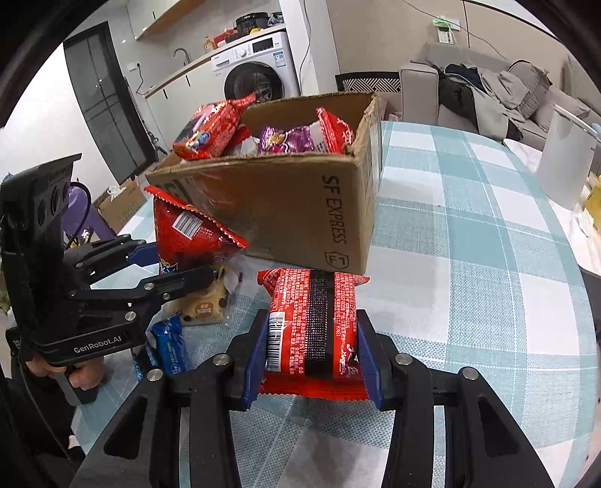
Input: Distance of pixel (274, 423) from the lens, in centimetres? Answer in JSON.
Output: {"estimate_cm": 11.7}
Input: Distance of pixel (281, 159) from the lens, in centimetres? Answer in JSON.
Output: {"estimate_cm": 11.2}
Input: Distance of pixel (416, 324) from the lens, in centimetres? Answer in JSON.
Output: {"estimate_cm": 14.4}
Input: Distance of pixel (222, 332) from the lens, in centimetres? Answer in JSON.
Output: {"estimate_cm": 16.5}
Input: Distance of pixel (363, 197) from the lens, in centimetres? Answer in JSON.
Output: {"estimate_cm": 12.0}
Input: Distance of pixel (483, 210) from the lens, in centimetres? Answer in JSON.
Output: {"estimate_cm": 19.8}
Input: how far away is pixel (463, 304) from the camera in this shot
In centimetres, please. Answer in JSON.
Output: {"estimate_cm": 14.4}
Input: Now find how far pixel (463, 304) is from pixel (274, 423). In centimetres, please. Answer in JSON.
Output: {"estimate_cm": 15.7}
